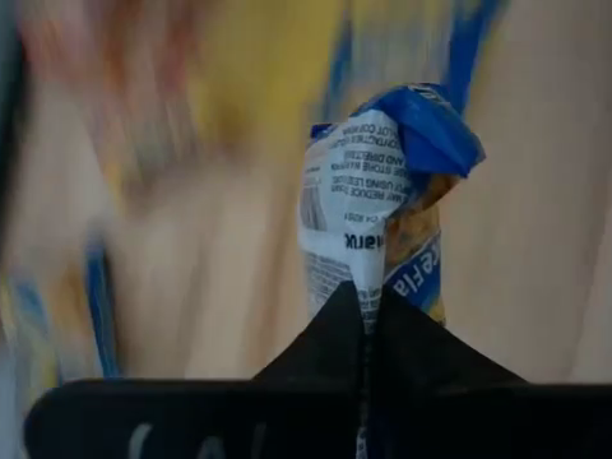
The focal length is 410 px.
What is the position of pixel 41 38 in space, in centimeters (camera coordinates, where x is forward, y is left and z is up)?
(39.3, 24.3, 17.5)

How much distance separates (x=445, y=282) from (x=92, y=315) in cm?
30.6

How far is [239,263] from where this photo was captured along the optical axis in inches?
13.26

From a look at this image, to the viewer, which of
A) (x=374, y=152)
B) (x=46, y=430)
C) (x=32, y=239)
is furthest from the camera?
(x=32, y=239)

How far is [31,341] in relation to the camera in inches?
15.66

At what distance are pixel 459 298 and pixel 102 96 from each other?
34.7 centimetres

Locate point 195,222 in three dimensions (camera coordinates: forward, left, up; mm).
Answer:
(356, 93, 6)

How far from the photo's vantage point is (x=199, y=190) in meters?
0.359

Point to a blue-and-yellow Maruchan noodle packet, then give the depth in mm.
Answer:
(379, 191), 95 mm

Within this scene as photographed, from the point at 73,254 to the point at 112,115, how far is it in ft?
0.442

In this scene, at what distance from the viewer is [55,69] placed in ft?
1.306

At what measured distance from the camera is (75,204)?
0.403 meters

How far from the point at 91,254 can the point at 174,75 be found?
178 mm

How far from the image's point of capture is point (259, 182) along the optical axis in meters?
0.341

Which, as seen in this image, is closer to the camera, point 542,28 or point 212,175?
point 542,28

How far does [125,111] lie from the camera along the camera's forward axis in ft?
1.195

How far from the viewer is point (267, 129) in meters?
0.343

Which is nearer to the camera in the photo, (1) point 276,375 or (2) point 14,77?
(1) point 276,375
